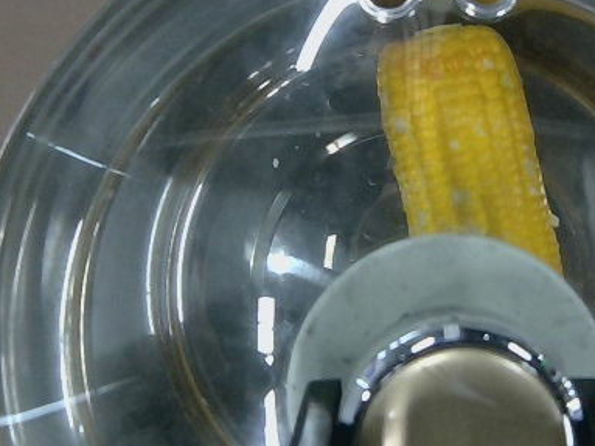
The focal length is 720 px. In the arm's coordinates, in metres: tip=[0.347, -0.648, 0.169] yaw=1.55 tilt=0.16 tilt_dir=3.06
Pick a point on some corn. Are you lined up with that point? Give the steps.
Corn: pixel (455, 120)
Going straight down, the gripper lands at: (452, 418)
Offset right in the picture ≈ 0.008 m
Offset up in the picture ≈ 0.073 m
Picture right, in the arm's axes = (cos(yaw), sin(yaw)) = (cos(1.55), sin(1.55)) = (0.021, 1.000)
Picture up, in the arm's axes = (-sin(yaw), cos(yaw)) = (-1.000, 0.021)
Move = offset right × picture right + offset up × picture up = 0.008 × (0.021, 1.000) + 0.073 × (-1.000, 0.021) = (-0.073, 0.010) m
Target = tip + move = (0.347, -0.648) + (-0.073, 0.010) = (0.274, -0.638) m
Distance to move = √((-0.073)² + 0.010²) = 0.074 m
Lined up (within 0.02 m)? 0.074 ≥ 0.02, so no
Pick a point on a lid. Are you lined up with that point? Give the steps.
Lid: pixel (194, 174)
Going straight down, the gripper lands at: (452, 418)
Offset right in the picture ≈ -0.076 m
Offset up in the picture ≈ 0.058 m
Picture right, in the arm's axes = (cos(yaw), sin(yaw)) = (cos(1.55), sin(1.55)) = (0.021, 1.000)
Picture up, in the arm's axes = (-sin(yaw), cos(yaw)) = (-1.000, 0.021)
Move = offset right × picture right + offset up × picture up = -0.076 × (0.021, 1.000) + 0.058 × (-1.000, 0.021) = (-0.060, -0.075) m
Target = tip + move = (0.347, -0.648) + (-0.060, -0.075) = (0.287, -0.723) m
Distance to move = √((-0.060)² + (-0.075)²) = 0.096 m
Lined up (within 0.02 m)? 0.096 ≥ 0.02, so no
